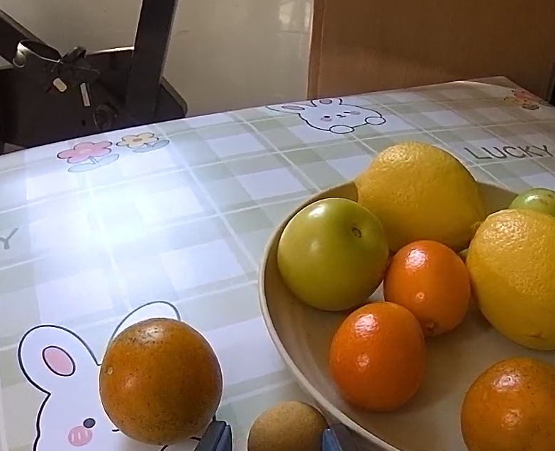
<question>I need the actual distance from point (534, 240) to point (495, 225), not the on-screen one. Use mm.</question>
<answer>19 millimeters</answer>
<question>From where this photo was taken, how far away is point (534, 240)?
A: 401 millimeters B: 831 millimeters C: 1720 millimeters D: 194 millimeters</question>
<answer>D: 194 millimeters</answer>
<question>At what distance from the camera does point (61, 292) appear?
A: 488 millimeters B: 238 millimeters C: 116 millimeters</question>
<answer>B: 238 millimeters</answer>
<question>Point (529, 136) is how far from the camera?
A: 240 millimeters B: 432 millimeters C: 776 millimeters D: 1394 millimeters</question>
<answer>B: 432 millimeters</answer>
